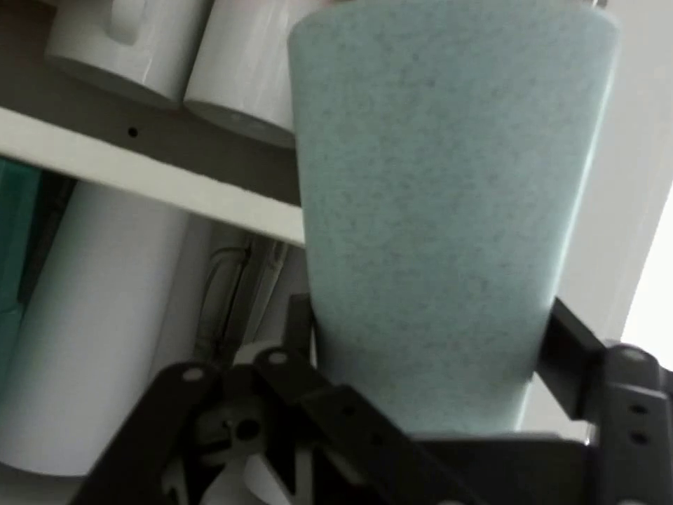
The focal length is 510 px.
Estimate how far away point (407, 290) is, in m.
0.125
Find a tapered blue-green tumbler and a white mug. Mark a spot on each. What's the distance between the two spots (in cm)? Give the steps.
Tapered blue-green tumbler: pixel (449, 88), depth: about 10.7 cm
White mug: pixel (122, 44), depth: about 32.9 cm
Offset in the image plane: about 18.5 cm
Depth offset = 32.9 - 10.7 = 22.2 cm
Total distance = sqrt(offset in the image plane^2 + depth offset^2) = sqrt(18.5^2 + 22.2^2) = 28.9 cm
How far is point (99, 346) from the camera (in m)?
0.293
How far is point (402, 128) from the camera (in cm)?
11.2
